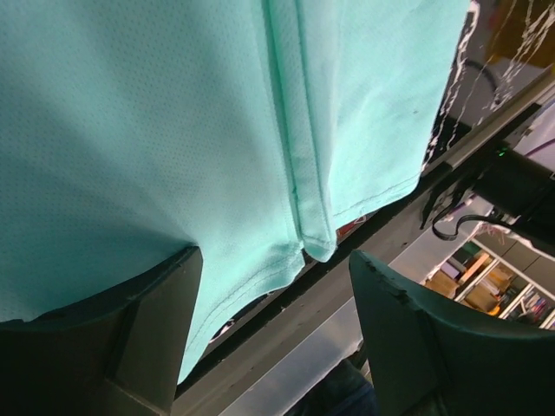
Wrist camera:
### From the fingertips, how far forward (along the gripper axis) is the teal cloth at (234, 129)? Reply in plain English.
About 20 mm.

### am i left of the teal cloth
Return a boolean.
False

